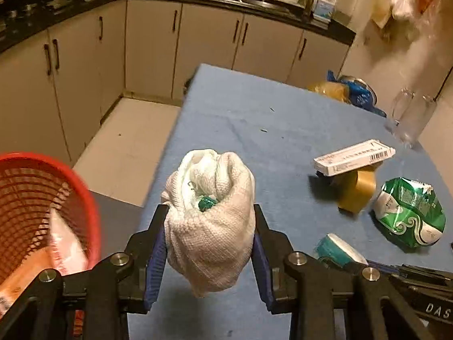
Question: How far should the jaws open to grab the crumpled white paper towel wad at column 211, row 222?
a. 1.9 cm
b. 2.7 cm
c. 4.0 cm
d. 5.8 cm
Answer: c. 4.0 cm

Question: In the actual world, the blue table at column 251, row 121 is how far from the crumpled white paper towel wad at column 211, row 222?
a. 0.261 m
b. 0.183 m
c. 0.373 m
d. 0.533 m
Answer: c. 0.373 m

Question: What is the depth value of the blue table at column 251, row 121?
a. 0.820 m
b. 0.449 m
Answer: b. 0.449 m

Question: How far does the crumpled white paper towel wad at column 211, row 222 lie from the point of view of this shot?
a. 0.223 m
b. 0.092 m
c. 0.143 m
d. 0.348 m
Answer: b. 0.092 m

